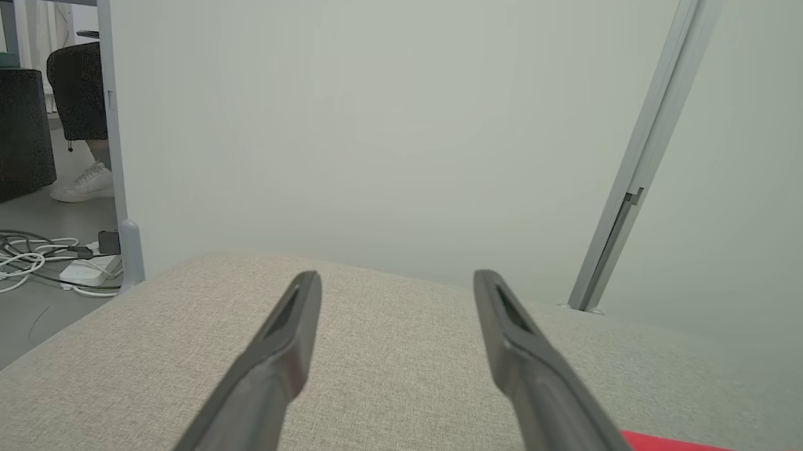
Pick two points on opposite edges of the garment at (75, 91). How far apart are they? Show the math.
True size ≈ 32.2 cm
Opposite edges: (71, 46), (80, 139)
Size in pixels = √((80 - 71)² + (139 - 46)²) = 93 px
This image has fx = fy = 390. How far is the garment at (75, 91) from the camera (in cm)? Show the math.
Depth = focal length × true size / size in pixels = 390 × 32.2 / 93 = 135.0 cm
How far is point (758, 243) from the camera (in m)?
0.704
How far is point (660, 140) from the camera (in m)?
0.665
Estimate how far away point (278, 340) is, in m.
0.078
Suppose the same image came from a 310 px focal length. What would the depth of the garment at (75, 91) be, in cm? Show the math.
Depth = focal length × true size / size in pixels = 310 × 32.2 / 93 = 107.3 cm
